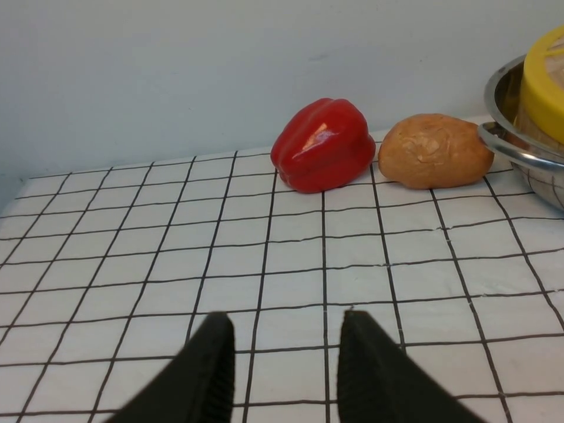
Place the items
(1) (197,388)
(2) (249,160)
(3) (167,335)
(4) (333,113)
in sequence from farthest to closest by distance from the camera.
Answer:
(2) (249,160) > (4) (333,113) > (3) (167,335) > (1) (197,388)

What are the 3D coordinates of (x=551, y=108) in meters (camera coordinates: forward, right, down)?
(0.366, 0.183, -0.070)

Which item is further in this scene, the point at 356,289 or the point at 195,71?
the point at 195,71

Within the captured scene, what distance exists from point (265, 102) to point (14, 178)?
0.298 m

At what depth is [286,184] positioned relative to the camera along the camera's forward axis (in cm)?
46.0

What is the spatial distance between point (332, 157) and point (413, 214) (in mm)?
80

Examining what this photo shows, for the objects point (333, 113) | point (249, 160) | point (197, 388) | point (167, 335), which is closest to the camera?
point (197, 388)

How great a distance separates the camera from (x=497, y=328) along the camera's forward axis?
31.3 cm

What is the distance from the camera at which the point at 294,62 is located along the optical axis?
523mm

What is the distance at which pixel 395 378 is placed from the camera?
3.37 inches

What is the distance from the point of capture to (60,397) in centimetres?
31.1

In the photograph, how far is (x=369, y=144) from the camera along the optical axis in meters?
0.454

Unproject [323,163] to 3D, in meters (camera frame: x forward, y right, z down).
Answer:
(0.437, 0.034, -0.039)

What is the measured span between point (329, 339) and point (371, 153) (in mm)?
197

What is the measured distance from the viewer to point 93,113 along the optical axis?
553mm

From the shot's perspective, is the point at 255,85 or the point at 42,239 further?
the point at 255,85

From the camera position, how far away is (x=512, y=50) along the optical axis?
51.6 cm

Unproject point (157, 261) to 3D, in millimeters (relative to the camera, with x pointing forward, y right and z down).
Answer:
(405, -95, 39)

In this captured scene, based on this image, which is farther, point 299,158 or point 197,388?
point 299,158

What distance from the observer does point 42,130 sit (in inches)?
22.23

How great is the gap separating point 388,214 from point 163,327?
19.0cm

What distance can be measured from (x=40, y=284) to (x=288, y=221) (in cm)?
19.6

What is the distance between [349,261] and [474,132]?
0.140 metres
